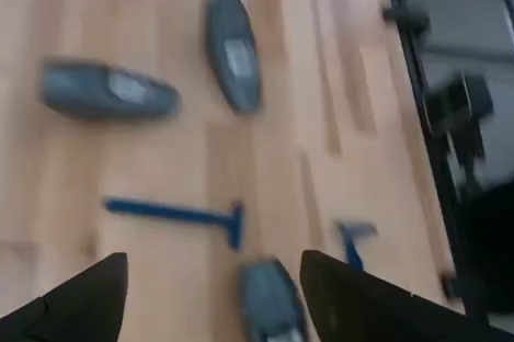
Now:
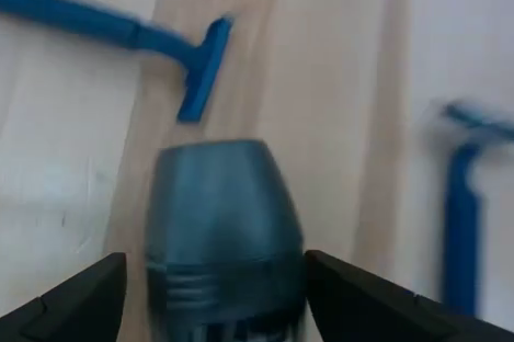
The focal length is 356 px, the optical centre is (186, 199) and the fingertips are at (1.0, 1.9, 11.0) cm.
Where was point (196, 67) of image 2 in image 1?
[234, 229]
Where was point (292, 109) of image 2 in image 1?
[274, 234]
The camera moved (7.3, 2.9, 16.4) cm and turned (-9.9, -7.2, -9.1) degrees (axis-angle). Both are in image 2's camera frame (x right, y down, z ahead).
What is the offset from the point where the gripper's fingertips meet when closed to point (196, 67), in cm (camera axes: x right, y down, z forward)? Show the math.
Match in image 1: (234, 229)
Lens distortion: small
Without the rotation = (234, 229) rotated by (9.9, 7.2, 9.1) degrees = (280, 179)
Shift in y = 179 - 67 = 112 px
Pixels from centre = 179 - 199 = -20 px
Depth = (focal length × move down - pixels from centre × move ahead) / shift = (356 × 2.9 - (-20) × 16.4) / 112 = (1032.4 - (-328)) / 112 = 1360.4 / 112 = 12.1 cm
Right of the camera = (x - centre x) × depth / focal length = (196 - 186) × 12.1 / 356 = 0.3 cm
Down from the camera = (y - centre y) × depth / focal length = (67 - 199) × 12.1 / 356 = -4.5 cm
Offset = (right, down, depth) - fingertips = (0.3, -4.5, 12.1) - (1.0, 1.9, 11.0) = (-0.7, -6.4, 1.1) cm
If I closed now, would that point be between the fingertips? no
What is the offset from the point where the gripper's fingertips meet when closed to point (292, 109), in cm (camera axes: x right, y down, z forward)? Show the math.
Match in image 1: (274, 234)
Lens distortion: small
Without the rotation = (274, 234) rotated by (9.9, 7.2, 9.1) degrees = (320, 190)
Shift in y = 190 - 109 = 81 px
Pixels from centre = 190 - 199 = -9 px
Depth = (focal length × move down - pixels from centre × move ahead) / shift = (356 × 2.9 - (-9) × 16.4) / 81 = (1032.4 - (-147.6)) / 81 = 1180 / 81 = 14.6 cm
Right of the camera = (x - centre x) × depth / focal length = (292 - 186) × 14.6 / 356 = 4.3 cm
Down from the camera = (y - centre y) × depth / focal length = (109 - 199) × 14.6 / 356 = -3.7 cm
Offset = (right, down, depth) - fingertips = (4.3, -3.7, 14.6) - (1.0, 1.9, 11.0) = (3.3, -5.6, 3.6) cm
If I closed now, would that point be between the fingertips? no
